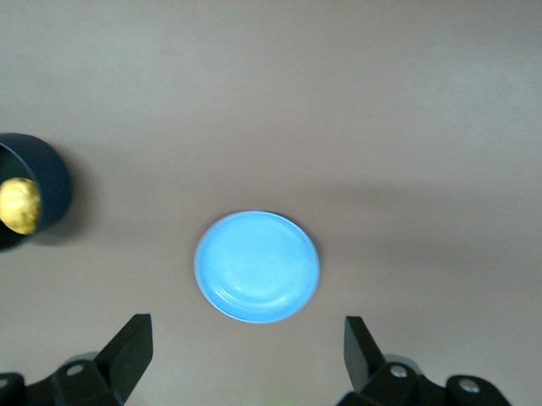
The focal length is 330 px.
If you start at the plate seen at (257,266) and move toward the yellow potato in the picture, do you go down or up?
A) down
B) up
B)
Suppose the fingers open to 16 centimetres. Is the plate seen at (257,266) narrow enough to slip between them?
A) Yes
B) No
B)
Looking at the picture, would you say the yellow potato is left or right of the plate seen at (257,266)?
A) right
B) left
B)
